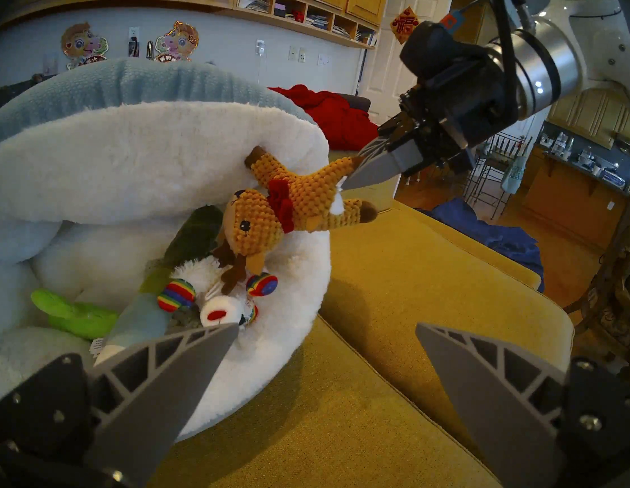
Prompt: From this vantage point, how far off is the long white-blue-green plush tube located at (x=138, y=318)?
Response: 24 centimeters or so.

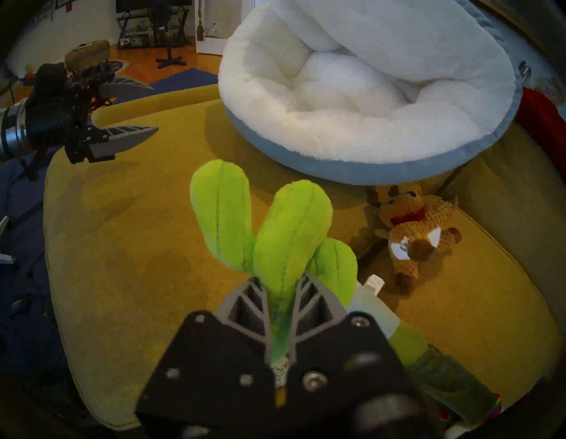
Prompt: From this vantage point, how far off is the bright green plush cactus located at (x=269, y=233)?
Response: 10 centimeters or so.

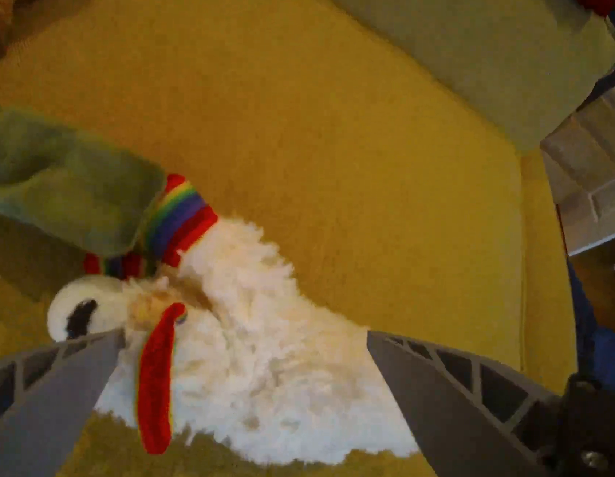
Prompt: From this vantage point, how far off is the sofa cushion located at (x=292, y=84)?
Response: 28 centimeters or so.

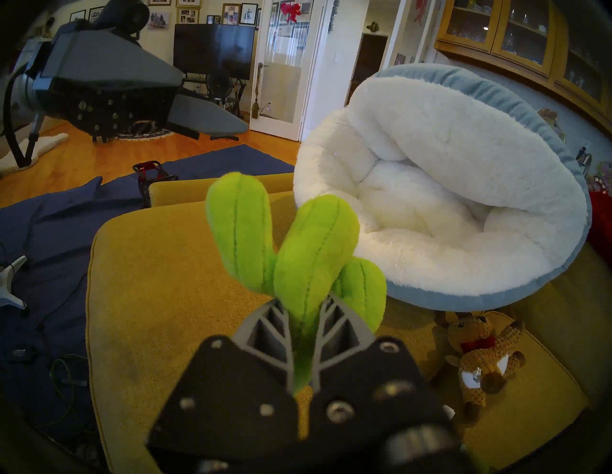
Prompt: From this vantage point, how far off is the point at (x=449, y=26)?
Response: 126 centimeters or so.

